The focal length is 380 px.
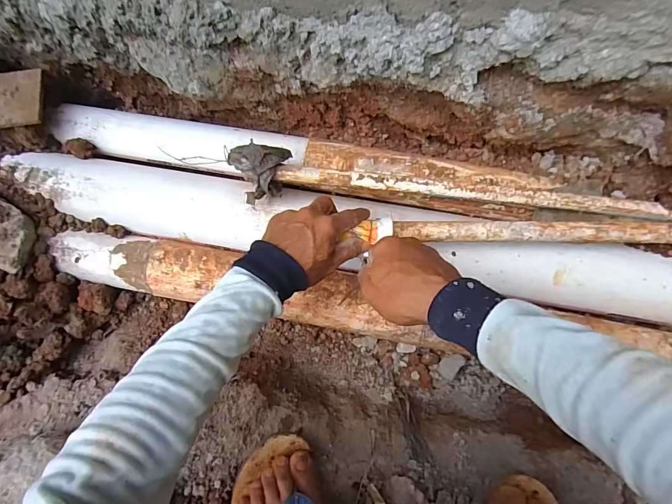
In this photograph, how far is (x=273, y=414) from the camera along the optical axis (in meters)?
0.507

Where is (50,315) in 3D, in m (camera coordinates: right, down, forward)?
(-0.427, 0.095, 0.535)

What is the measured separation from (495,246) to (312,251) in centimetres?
29.5

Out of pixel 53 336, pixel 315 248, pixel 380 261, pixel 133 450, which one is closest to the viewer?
pixel 133 450

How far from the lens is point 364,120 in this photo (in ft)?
1.890

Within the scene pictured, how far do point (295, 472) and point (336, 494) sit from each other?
69 mm

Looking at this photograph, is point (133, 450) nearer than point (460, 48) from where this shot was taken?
Yes

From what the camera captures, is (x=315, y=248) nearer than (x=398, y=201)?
Yes

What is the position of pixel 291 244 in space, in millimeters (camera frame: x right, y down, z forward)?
(-50, -8, 408)

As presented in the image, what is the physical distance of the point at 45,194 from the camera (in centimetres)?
55.5

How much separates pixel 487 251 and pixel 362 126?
0.258 m

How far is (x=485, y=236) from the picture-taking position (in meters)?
0.492

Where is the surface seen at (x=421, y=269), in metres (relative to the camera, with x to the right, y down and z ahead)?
(0.072, 0.015, 0.336)

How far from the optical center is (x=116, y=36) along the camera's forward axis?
47.9 centimetres

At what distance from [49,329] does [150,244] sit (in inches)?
7.41

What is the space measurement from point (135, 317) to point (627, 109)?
750 millimetres

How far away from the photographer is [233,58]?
18.94 inches

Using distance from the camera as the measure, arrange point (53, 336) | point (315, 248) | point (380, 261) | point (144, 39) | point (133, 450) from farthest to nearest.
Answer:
point (53, 336) → point (144, 39) → point (315, 248) → point (380, 261) → point (133, 450)

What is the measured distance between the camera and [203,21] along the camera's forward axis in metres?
0.444

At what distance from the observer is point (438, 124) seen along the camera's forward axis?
54.4cm

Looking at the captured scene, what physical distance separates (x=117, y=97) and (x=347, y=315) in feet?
1.733

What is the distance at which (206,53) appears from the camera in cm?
46.9
